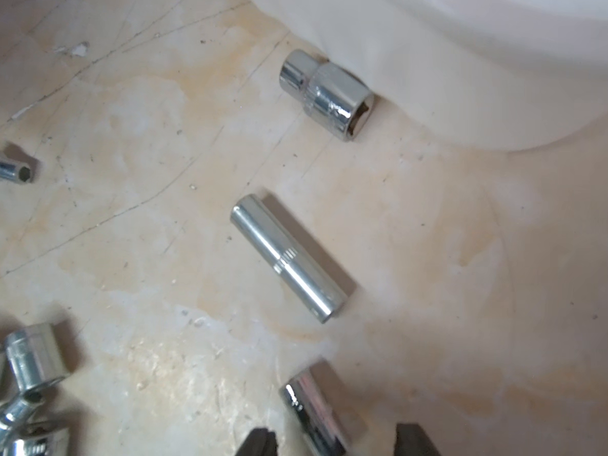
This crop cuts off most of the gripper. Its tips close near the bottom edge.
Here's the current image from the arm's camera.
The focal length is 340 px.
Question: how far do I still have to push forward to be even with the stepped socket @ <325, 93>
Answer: Only counting the approach direction, the stepped socket @ <325, 93> is forward of the fingertip plane by 56 mm.

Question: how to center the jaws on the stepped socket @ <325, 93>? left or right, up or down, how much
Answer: Before approaching the stepped socket @ <325, 93>, the arm must first move 2 mm to the left and 83 mm up.

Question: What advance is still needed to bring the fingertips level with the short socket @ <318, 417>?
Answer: The remaining forward travel before the fingers are even with the short socket @ <318, 417> is 15 mm.

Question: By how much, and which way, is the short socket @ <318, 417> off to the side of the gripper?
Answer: The sideways correction needed to align the end effector with the short socket @ <318, 417> is 4 mm to the left.

